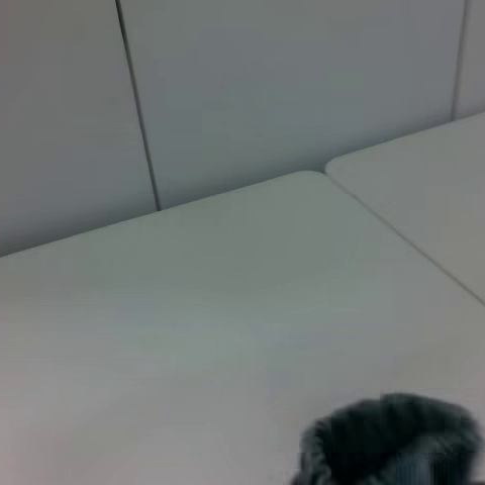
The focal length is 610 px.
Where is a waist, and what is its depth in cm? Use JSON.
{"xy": [394, 441], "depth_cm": 39.1}
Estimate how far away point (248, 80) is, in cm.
64.2
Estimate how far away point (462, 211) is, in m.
0.609
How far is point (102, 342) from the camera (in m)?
0.517
